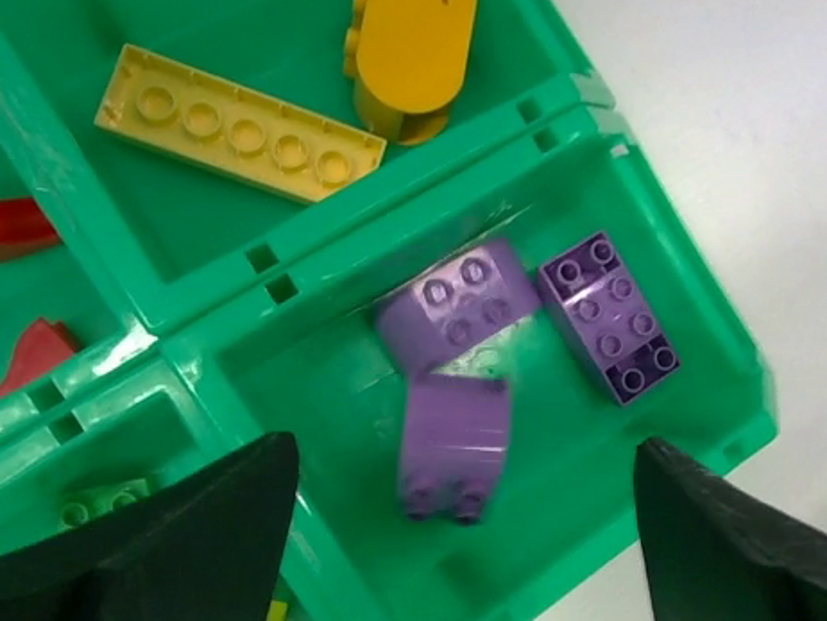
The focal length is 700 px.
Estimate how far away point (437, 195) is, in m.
0.199
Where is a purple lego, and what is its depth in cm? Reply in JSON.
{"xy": [588, 287], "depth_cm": 26.8}
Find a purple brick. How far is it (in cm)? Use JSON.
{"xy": [455, 430], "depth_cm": 22.3}
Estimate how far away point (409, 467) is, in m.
0.225
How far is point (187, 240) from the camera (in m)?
0.258
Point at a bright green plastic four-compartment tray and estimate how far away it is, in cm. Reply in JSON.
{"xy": [217, 297], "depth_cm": 18.3}
